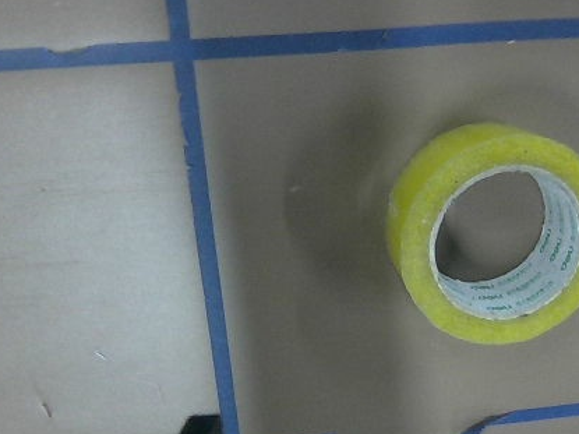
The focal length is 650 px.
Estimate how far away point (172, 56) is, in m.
0.316
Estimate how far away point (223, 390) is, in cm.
38.6
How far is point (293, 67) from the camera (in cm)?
32.6
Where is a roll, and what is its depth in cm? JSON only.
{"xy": [509, 307], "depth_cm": 35.0}
